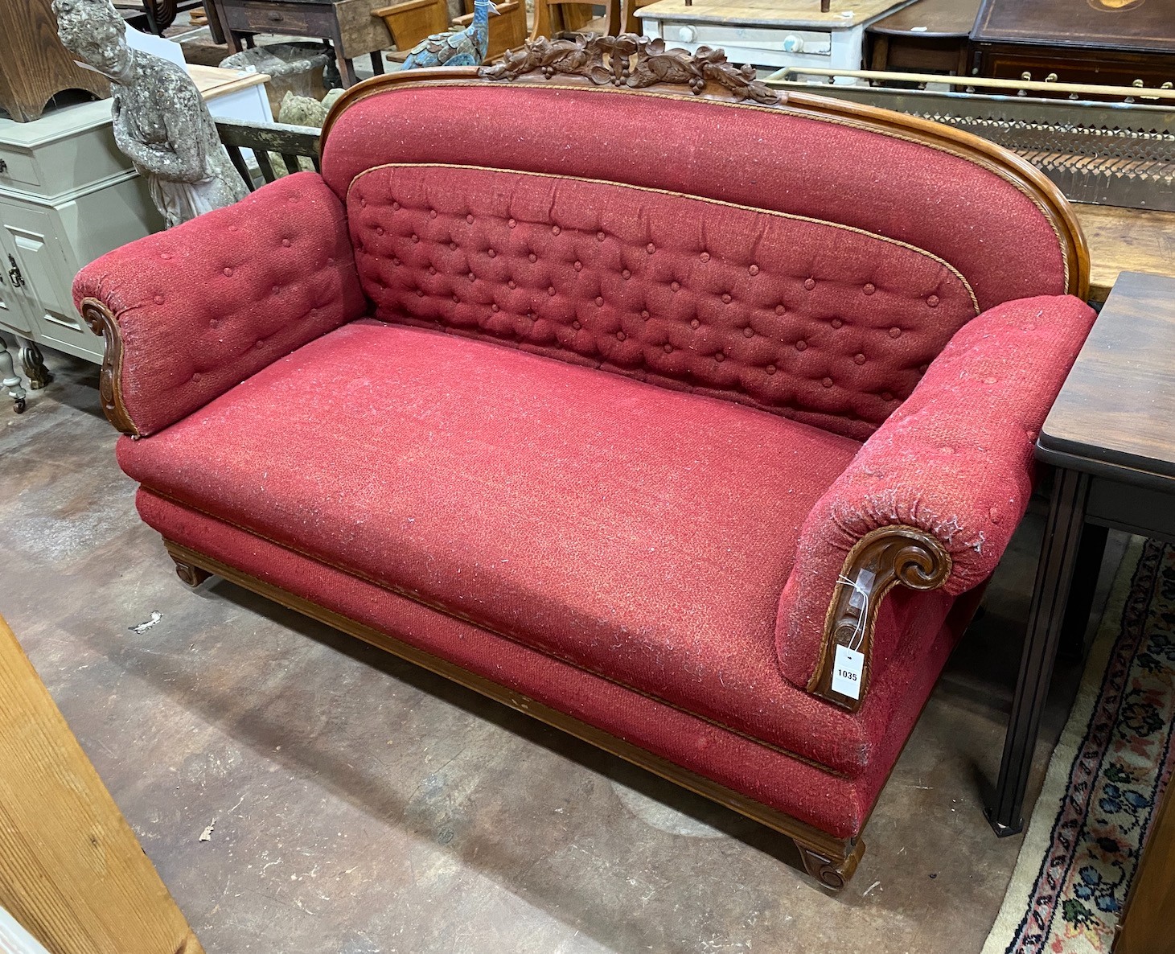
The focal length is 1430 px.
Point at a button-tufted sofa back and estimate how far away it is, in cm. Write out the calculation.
Position in the image: (682, 241)
Endpoints: (329, 182), (1063, 288)
Apparent size = √((1063 − 329)² + (288 − 182)²) = 742 px
True size ≈ 133.5 cm
Distance = focal length × true size / apparent size = 1430 × 133.5 / 742 = 257.3 cm
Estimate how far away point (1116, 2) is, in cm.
336.6
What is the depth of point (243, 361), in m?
2.901
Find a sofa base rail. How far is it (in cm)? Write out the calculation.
Position in the image: (807, 836)
Endpoints: (163, 544), (859, 859)
Apparent size = √((859 − 163)² + (859 − 544)²) = 764 px
True size ≈ 125.7 cm
Distance = focal length × true size / apparent size = 1430 × 125.7 / 764 = 235.3 cm
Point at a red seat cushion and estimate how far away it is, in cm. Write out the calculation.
Position in the image: (536, 507)
Endpoints: (125, 443), (935, 631)
Apparent size = √((935 − 125)² + (631 − 443)²) = 832 px
True size ≈ 143.0 cm
Distance = focal length × true size / apparent size = 1430 × 143.0 / 832 = 245.8 cm
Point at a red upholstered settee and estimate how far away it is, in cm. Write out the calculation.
Position in the image: (618, 405)
Endpoints: (89, 320), (1027, 468)
Apparent size = √((1027 − 89)² + (468 − 320)²) = 950 px
True size ≈ 165.5 cm
Distance = focal length × true size / apparent size = 1430 × 165.5 / 950 = 249.1 cm
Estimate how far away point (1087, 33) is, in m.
3.318
